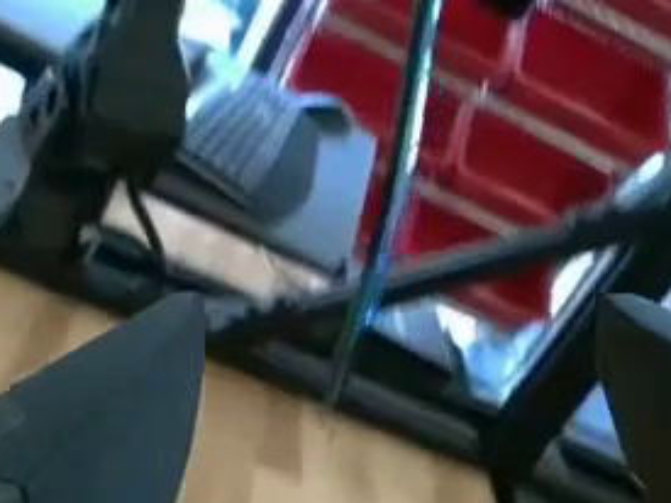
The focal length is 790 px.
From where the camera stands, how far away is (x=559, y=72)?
8.191 feet

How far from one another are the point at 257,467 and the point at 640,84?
243.8 centimetres

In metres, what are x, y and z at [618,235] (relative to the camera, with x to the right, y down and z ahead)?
(0.184, -0.011, 0.521)

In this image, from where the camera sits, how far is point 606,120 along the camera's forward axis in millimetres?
2462

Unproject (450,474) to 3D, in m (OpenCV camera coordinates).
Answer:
(0.081, 0.158, 0.580)

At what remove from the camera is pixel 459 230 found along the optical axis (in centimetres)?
256.4

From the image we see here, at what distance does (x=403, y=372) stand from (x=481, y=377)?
74mm

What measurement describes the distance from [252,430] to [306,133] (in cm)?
85.3

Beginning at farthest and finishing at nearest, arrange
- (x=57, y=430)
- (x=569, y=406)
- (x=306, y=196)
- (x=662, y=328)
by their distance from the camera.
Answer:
(x=306, y=196) → (x=569, y=406) → (x=662, y=328) → (x=57, y=430)

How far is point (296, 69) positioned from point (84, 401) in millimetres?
2337

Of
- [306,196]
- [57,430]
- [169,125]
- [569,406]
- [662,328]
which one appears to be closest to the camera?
[57,430]

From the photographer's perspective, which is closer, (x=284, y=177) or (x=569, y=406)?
(x=569, y=406)

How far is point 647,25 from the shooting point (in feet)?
8.248

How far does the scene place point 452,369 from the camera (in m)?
0.647

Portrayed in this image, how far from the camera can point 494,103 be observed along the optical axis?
2474 millimetres

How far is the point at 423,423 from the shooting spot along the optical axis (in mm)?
584

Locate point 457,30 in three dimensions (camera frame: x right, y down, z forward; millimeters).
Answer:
(376, -685, 2417)

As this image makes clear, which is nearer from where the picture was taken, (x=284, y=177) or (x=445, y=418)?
(x=445, y=418)

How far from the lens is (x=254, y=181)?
1.014m

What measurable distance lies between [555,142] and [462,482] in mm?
2083

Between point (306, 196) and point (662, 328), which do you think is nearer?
point (662, 328)

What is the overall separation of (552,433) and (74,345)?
0.336 metres

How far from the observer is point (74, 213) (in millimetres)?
506
